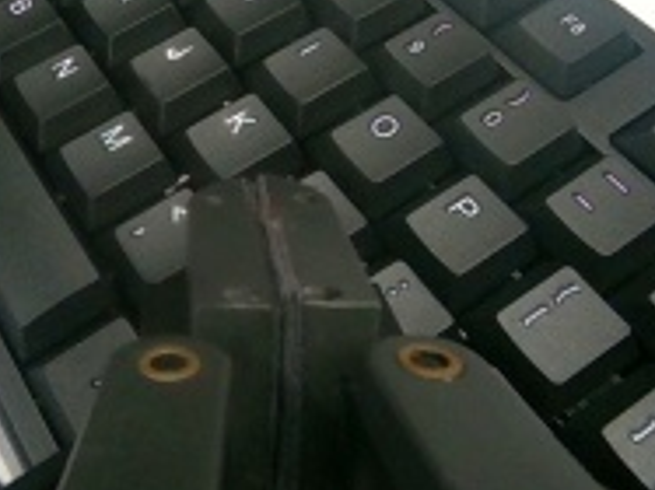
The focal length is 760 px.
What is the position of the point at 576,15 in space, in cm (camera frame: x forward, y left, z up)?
(14.0, -4.2, 4.0)

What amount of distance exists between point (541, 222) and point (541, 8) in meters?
0.042

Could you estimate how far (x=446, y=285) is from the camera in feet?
0.383

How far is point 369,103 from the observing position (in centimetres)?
13.3

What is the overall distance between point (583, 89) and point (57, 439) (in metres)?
0.102

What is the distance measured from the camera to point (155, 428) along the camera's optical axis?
6.0cm

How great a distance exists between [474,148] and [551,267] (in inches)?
0.88

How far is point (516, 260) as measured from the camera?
0.120 meters

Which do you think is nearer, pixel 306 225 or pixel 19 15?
pixel 306 225

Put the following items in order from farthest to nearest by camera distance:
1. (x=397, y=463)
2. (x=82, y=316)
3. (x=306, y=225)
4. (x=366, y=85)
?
(x=366, y=85)
(x=82, y=316)
(x=306, y=225)
(x=397, y=463)

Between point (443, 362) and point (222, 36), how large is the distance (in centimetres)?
8.6

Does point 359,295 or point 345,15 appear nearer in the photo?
point 359,295

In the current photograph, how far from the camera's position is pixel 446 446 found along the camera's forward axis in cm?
6.1

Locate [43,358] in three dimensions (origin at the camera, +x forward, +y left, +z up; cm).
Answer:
(10.9, 4.2, -1.7)

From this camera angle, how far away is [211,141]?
12.3 centimetres

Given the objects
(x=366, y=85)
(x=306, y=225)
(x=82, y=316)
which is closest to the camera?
(x=306, y=225)

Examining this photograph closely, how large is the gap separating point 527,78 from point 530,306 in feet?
0.147

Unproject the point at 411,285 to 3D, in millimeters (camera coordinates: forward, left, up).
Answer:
(115, -12, -6)

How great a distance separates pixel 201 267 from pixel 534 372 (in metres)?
0.054

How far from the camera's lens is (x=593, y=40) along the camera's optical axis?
0.137 meters

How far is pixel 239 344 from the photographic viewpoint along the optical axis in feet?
0.244

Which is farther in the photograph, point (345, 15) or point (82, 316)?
point (345, 15)

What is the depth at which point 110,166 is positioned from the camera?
121 mm
